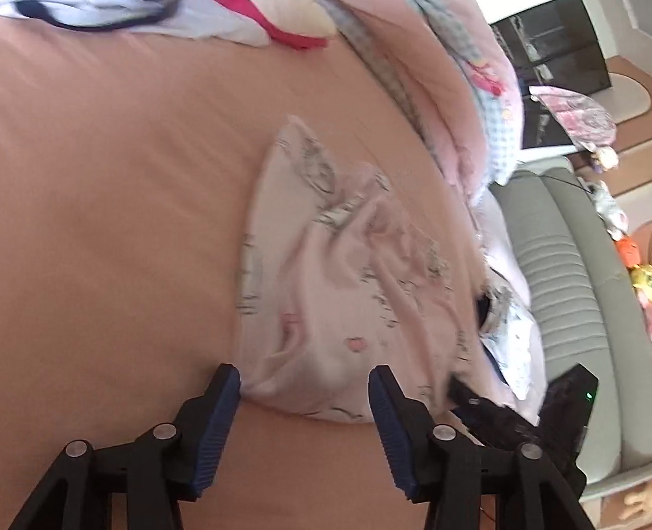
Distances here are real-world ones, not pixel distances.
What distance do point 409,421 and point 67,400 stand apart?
0.341 feet

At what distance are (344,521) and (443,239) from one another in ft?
1.448

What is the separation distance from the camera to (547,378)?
2.762 feet

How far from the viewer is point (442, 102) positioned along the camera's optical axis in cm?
65.0

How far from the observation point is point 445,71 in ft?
1.950

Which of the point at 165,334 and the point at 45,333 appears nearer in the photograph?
the point at 45,333

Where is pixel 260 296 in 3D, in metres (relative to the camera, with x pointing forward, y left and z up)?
(0.141, 0.030, -0.014)

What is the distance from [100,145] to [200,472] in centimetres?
12.8

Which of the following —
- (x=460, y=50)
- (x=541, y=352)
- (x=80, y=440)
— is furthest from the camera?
(x=541, y=352)

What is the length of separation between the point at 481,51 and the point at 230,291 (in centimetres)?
82.5

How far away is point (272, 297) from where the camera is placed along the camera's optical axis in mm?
146

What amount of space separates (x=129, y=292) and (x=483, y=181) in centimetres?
91.5

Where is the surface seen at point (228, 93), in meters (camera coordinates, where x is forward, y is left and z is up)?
(0.185, 0.064, 0.119)

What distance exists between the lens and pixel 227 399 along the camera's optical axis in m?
0.093

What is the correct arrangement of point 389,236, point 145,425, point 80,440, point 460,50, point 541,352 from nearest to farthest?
1. point 80,440
2. point 145,425
3. point 389,236
4. point 460,50
5. point 541,352

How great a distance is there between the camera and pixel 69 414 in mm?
62

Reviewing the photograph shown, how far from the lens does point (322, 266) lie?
17.2cm

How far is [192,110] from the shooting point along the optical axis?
0.500 feet

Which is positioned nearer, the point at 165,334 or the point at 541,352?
the point at 165,334

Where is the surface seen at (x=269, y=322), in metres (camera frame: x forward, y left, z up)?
(0.139, 0.025, -0.026)

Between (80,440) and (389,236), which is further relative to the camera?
(389,236)

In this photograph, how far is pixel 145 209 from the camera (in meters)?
0.112

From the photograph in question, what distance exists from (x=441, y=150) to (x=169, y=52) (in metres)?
0.740
